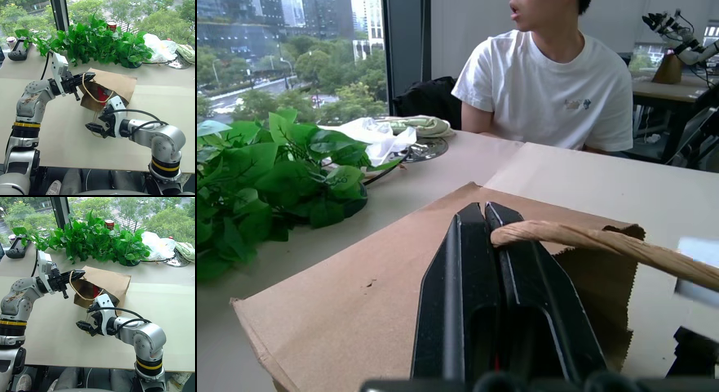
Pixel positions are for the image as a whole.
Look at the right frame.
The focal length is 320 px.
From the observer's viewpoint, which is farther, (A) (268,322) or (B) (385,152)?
(B) (385,152)

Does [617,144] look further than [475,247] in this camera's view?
Yes

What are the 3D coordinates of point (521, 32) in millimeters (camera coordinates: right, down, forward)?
(173, -458, 856)

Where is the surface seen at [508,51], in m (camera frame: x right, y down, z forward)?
(0.138, -0.405, 0.861)

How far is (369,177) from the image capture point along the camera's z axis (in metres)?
0.519

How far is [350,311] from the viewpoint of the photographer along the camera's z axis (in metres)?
0.143

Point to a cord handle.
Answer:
(604, 243)

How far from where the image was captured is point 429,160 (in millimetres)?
635

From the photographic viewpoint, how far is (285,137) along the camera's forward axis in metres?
0.411

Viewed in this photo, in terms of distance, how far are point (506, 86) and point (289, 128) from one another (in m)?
0.613

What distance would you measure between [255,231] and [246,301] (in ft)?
0.763

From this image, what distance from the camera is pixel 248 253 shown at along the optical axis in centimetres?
31.9

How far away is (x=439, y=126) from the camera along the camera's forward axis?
773mm

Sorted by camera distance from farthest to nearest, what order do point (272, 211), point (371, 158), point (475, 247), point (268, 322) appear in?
point (371, 158) → point (272, 211) → point (268, 322) → point (475, 247)

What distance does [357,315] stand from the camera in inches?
5.53

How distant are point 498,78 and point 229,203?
2.381 ft

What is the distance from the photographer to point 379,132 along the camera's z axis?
664mm

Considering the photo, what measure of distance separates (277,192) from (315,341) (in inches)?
12.02
